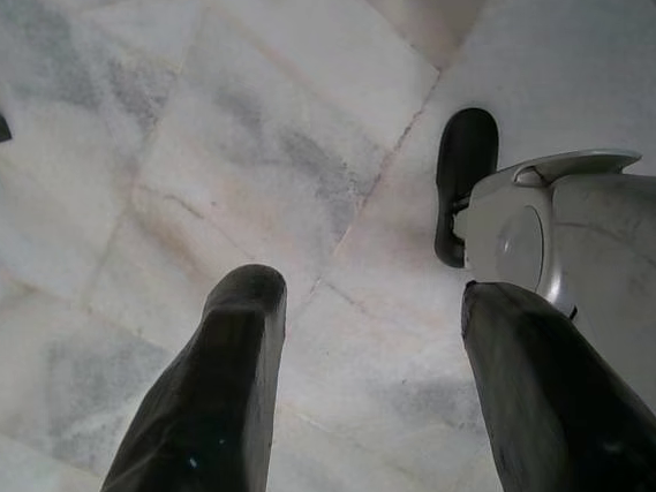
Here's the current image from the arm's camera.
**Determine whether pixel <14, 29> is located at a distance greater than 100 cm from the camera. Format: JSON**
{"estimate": false}

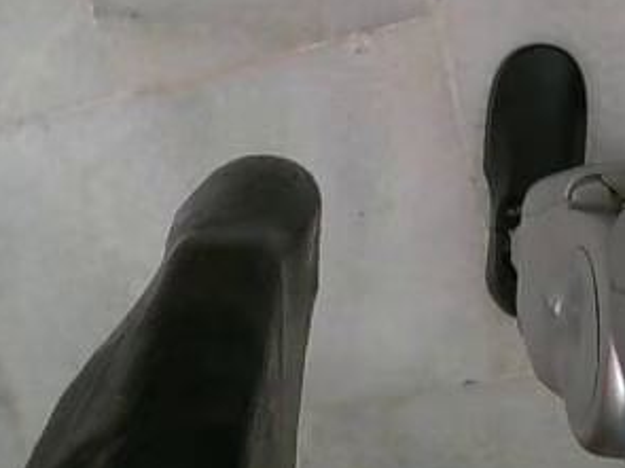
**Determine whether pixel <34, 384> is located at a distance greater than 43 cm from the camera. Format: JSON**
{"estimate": true}

